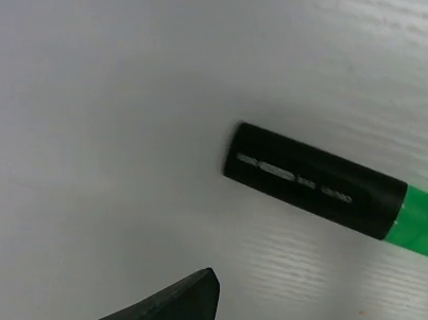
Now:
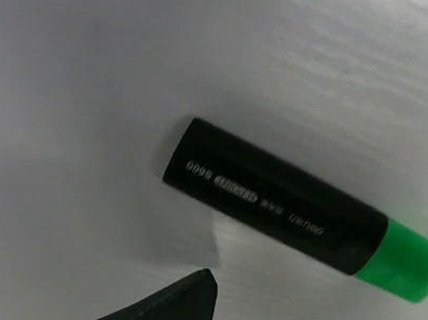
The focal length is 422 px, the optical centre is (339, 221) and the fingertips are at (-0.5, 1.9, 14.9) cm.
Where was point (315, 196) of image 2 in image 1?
[341, 171]
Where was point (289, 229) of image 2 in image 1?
[323, 201]
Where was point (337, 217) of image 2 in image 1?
[361, 186]
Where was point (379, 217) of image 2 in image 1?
[397, 183]
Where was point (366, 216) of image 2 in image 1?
[386, 184]
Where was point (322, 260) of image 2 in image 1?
[356, 229]
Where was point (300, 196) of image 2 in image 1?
[329, 172]
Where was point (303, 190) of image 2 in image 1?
[330, 167]
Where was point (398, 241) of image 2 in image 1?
[419, 204]
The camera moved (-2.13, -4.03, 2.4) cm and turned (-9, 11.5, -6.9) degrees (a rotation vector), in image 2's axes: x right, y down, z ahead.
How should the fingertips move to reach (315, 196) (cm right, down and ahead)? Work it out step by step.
In image 1: (341, 171)
Lens distortion: small
With the camera's turn undone = (341, 171) rotated by (9, -11.5, 6.9) degrees = (264, 96)
Parallax in y = 96 - 196 = -100 px
Pixels from centre = 96 - 221 = -125 px
Depth = (focal length * move down - pixels from centre * move ahead) / parallax = (422 * (-4.03) - (-125) * 2.4) / (-100) = (-1700.66 - (-300)) / (-100) = -1400.66 / (-100) = 14.0 cm
Right of the camera = (x - centre x) * depth / focal length = (315 - 339) * 14.0 / 422 = -0.8 cm
Down from the camera = (y - centre y) * depth / focal length = (196 - 221) * 14.0 / 422 = -0.8 cm
Offset = (right, down, depth) - fingertips = (-0.8, -0.8, 14.0) - (-0.5, 1.9, 14.9) = (-0.3, -2.7, -0.9) cm
Would closing now pinch that exact spot? no
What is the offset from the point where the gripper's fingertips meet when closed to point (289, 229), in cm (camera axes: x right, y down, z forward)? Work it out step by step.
In image 1: (323, 201)
Lens distortion: small
With the camera's turn undone = (323, 201) rotated by (9, -11.5, 6.9) degrees = (242, 125)
Parallax in y = 125 - 229 = -104 px
Pixels from centre = 125 - 221 = -96 px
Depth = (focal length * move down - pixels from centre * move ahead) / parallax = (422 * (-4.03) - (-96) * 2.4) / (-104) = (-1700.66 - (-230.4)) / (-104) = -1470.26 / (-104) = 14.1 cm
Right of the camera = (x - centre x) * depth / focal length = (289 - 339) * 14.1 / 422 = -1.7 cm
Down from the camera = (y - centre y) * depth / focal length = (229 - 221) * 14.1 / 422 = 0.3 cm
Offset = (right, down, depth) - fingertips = (-1.7, 0.3, 14.1) - (-0.5, 1.9, 14.9) = (-1.2, -1.6, -0.8) cm
Would closing now pinch that exact spot? maybe
